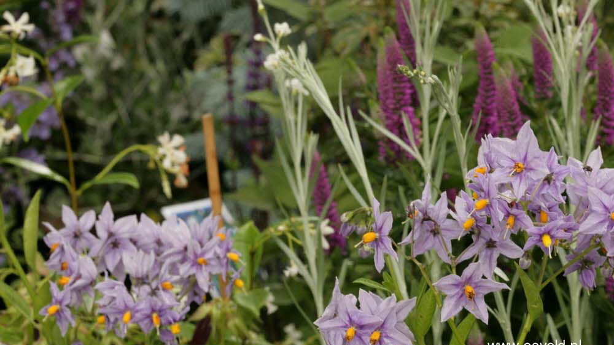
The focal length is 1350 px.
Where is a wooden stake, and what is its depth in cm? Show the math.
Pixel: (212, 166)
Edges: (206, 113), (218, 227)
Apparent size = sqrt((218 - 206)**2 + (227 - 113)**2) = 115 px
Actual size ~ 8.8 cm
Distance = focal length * actual size / apparent size = 1350 * 8.8 / 115 = 103.3 cm
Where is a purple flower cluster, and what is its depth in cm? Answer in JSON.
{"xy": [534, 217], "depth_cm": 72.5}
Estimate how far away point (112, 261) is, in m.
0.87
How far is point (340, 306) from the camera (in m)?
0.66
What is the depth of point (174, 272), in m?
0.88
